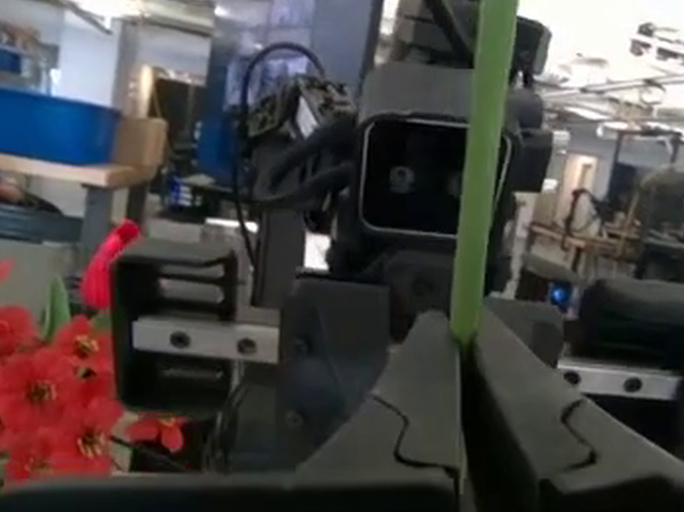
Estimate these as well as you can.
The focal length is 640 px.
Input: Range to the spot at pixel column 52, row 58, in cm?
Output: Roughly 451.4 cm.
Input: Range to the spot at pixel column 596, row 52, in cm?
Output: Roughly 436.1 cm.
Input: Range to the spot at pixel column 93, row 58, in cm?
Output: Roughly 452.2 cm.
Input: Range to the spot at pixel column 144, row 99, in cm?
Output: Roughly 456.3 cm.
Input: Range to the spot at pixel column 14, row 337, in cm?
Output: Roughly 33.0 cm.
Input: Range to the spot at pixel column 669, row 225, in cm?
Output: Roughly 424.6 cm.
